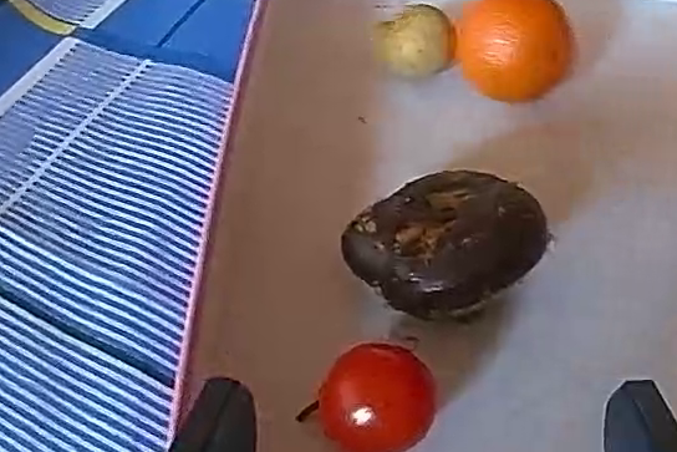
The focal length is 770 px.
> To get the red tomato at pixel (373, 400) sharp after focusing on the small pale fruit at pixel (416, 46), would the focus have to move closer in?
yes
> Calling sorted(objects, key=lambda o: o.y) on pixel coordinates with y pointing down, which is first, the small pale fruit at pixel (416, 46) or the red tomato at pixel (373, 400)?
the small pale fruit
